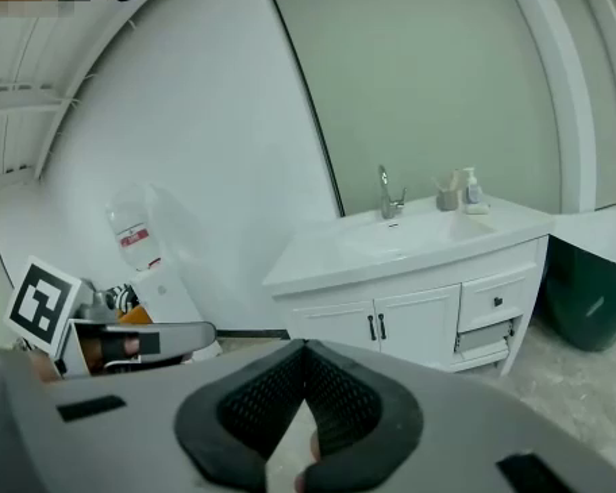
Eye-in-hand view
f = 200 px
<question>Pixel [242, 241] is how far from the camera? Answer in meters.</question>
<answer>Estimated at 1.214m.</answer>
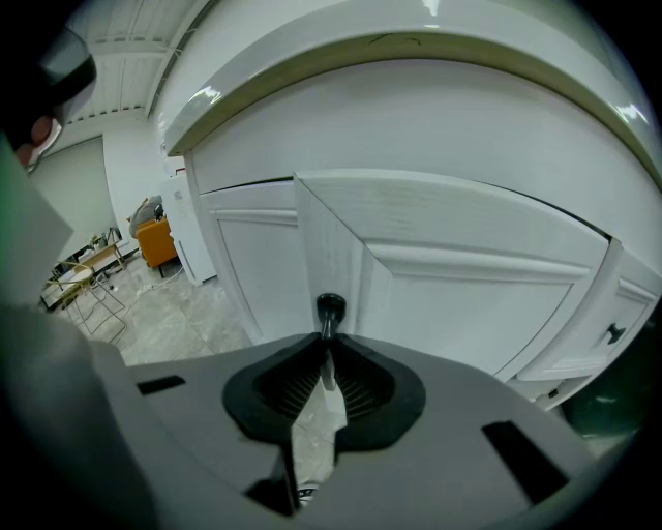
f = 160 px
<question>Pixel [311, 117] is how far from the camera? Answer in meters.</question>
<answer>Estimated at 0.105m.</answer>
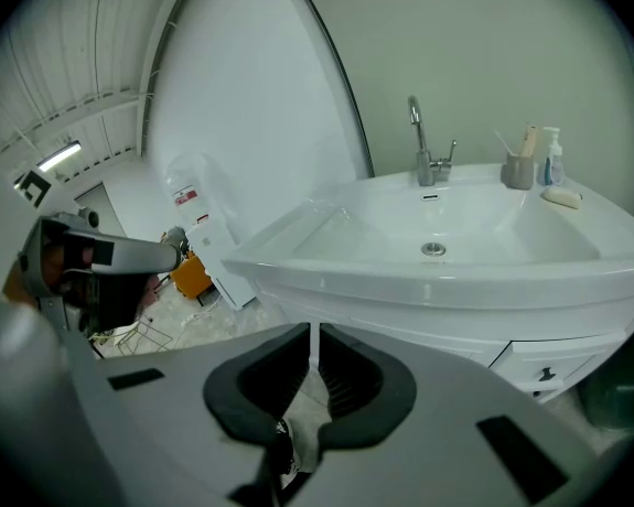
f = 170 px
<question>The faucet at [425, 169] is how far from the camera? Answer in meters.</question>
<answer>Estimated at 0.425m.</answer>
